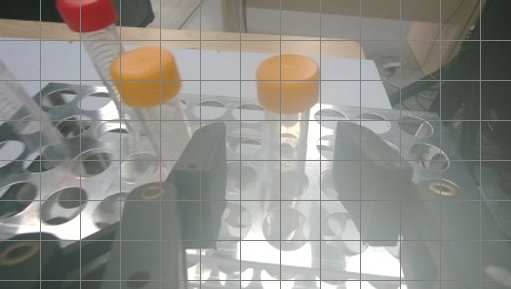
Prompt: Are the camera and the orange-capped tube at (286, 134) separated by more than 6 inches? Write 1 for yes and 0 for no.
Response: 0

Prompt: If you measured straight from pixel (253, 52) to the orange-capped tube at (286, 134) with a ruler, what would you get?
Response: I get 13.3 inches.

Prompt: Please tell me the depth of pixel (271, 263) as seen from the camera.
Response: Depth: 4.0 inches.

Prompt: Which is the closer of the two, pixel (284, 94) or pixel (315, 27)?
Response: Pixel (284, 94) is closer to the camera.

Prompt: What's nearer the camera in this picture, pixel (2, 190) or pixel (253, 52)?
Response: It's pixel (2, 190).

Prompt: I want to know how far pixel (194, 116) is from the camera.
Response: Close to 6.2 inches.

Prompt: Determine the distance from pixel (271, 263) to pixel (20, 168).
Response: Roughly 4.8 inches in a straight line.

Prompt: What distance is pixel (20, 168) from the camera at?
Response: 5.1 inches.

